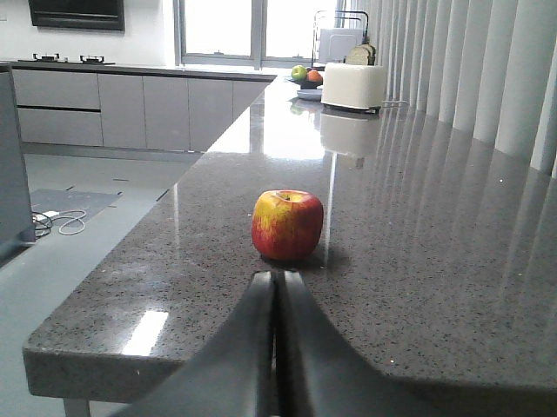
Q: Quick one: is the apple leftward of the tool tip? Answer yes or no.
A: no
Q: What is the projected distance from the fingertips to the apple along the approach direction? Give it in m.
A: Roughly 0.271 metres ahead of the tips.
